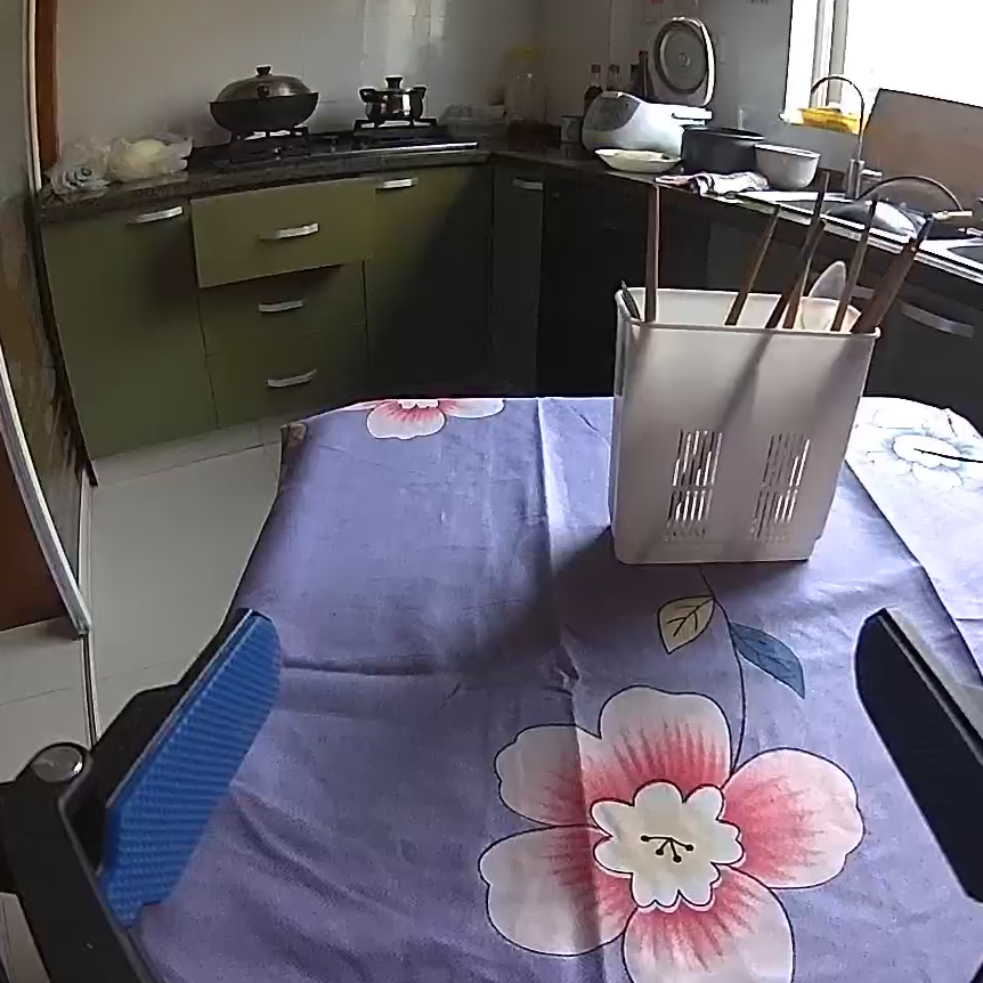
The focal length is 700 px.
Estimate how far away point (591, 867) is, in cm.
24.4
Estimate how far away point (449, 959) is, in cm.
20.2
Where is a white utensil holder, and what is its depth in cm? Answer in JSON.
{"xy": [728, 420], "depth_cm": 37.8}
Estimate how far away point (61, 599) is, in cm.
116.3
